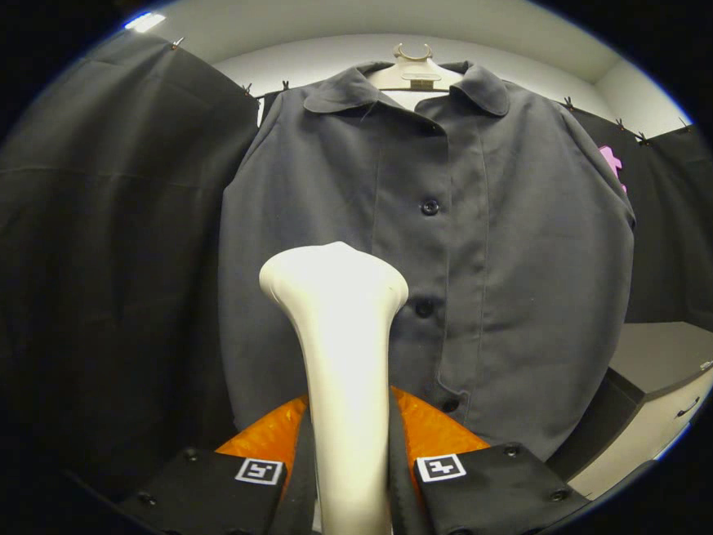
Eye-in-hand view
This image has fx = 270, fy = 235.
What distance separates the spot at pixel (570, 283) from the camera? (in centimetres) Approximately 19.1 centimetres
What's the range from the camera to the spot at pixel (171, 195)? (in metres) Approximately 0.620 metres
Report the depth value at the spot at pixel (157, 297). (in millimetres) Approximately 571 millimetres
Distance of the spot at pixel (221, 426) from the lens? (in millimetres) Approximately 714 millimetres
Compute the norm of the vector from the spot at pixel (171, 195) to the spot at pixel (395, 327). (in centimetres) Approximately 76.1 centimetres
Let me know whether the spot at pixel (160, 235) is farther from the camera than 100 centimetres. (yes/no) No
